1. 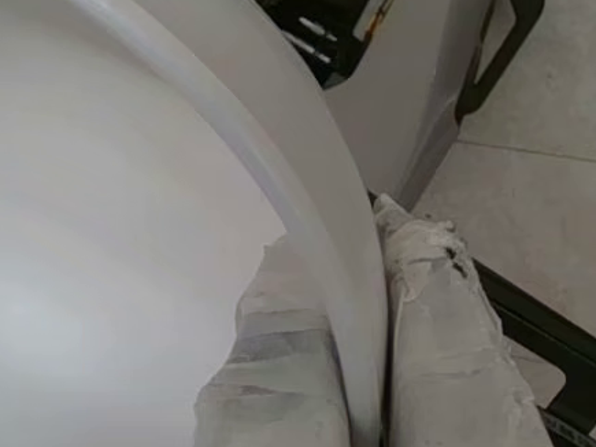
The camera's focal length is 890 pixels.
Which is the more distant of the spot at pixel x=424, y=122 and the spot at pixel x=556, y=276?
The spot at pixel x=556, y=276, by depth.

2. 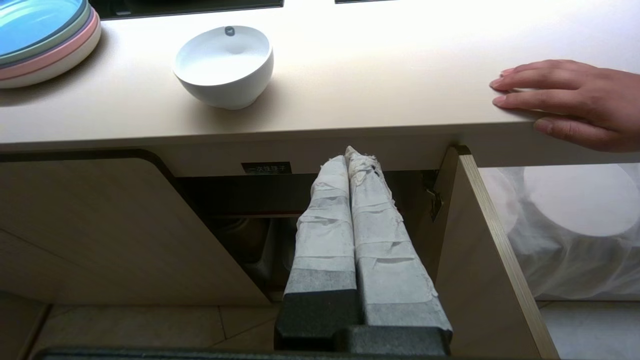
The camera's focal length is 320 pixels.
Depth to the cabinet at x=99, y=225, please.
I'd say 58.9 centimeters.

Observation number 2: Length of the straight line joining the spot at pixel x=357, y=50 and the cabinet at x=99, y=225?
Somewhere around 54.2 centimeters.

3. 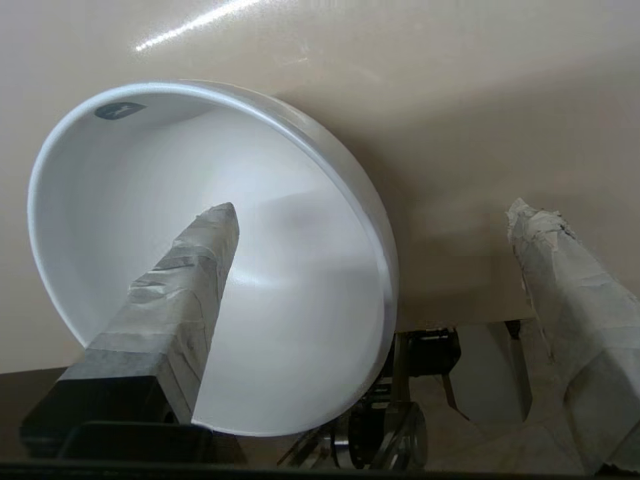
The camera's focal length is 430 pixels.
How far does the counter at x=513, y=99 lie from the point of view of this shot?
I'd estimate 13.7 centimeters.

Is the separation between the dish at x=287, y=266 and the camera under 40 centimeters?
yes

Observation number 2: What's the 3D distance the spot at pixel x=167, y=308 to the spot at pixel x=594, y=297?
About 138.7 centimeters apart.

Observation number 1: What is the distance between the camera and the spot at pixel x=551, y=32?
113.7 centimeters, roughly.

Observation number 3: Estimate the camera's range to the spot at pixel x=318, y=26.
The spot at pixel x=318, y=26 sits about 14.6 centimeters away.

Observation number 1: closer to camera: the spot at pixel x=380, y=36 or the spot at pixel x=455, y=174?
Should be the spot at pixel x=380, y=36.

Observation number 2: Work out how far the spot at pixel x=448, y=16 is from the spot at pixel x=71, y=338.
approx 149.7 centimeters

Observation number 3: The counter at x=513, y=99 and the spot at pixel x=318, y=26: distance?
approx 6.9 centimeters

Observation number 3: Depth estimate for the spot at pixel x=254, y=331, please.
It's 15.8 centimeters away.

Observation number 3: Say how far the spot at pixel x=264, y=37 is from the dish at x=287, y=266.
Close to 8.4 centimeters.

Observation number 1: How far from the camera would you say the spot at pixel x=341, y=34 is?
It's 100.1 centimeters away.

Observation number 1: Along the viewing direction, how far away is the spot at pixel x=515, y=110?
Close to 119.9 centimeters.

